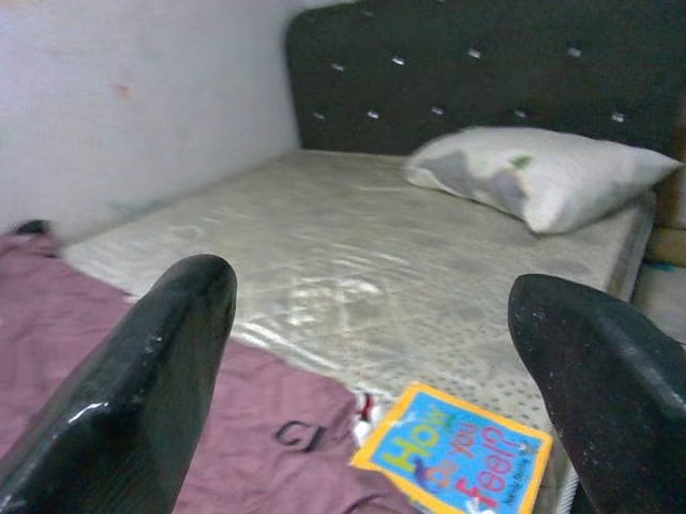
1. Could you estimate how far the book at (462, 454) is from the camera in centimetres? A rough figure will do. Answer in JSON.
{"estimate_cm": 48}
2. Could you estimate how far the surface at (583, 362) is from the camera in centimetres? A rough figure will do. Answer in JSON.
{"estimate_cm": 7}
3. Could you estimate how far the surface at (471, 175) is from the camera in centimetres? A rough figure will do. Answer in JSON.
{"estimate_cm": 114}
4. Could you estimate how far the surface at (75, 295) is from the camera in centimetres? A rough figure will do. Answer in JSON.
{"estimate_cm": 91}
5. Could you estimate how far the surface at (646, 401) is from the camera in centimetres? A rough figure will do. Answer in JSON.
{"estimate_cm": 6}
6. Could you estimate how far the surface at (491, 311) is from the camera in centimetres? A rough figure will do. Answer in JSON.
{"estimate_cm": 73}
7. Tell me the distance from the camera to the surface at (446, 228). In centimetres, please. A rough figure will do. Answer in JSON.
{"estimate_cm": 105}
